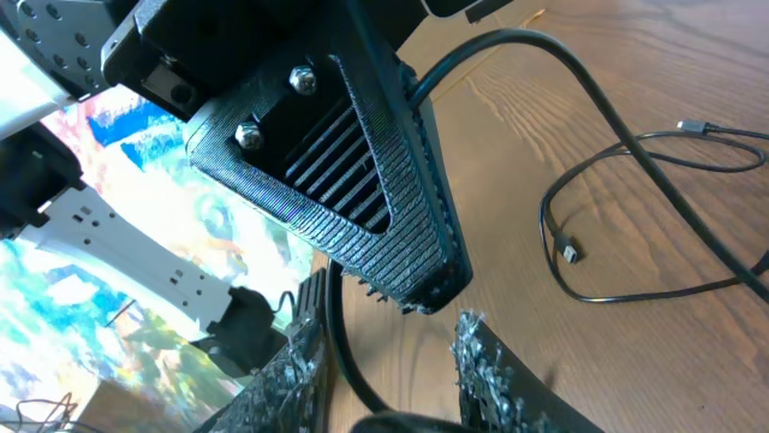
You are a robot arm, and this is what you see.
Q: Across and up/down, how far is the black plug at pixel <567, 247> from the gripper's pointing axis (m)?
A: Right by 0.177 metres / down by 0.111 metres.
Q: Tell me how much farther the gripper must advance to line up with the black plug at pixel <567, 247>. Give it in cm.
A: 25.5 centimetres.
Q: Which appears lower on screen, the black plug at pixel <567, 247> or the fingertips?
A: The fingertips.
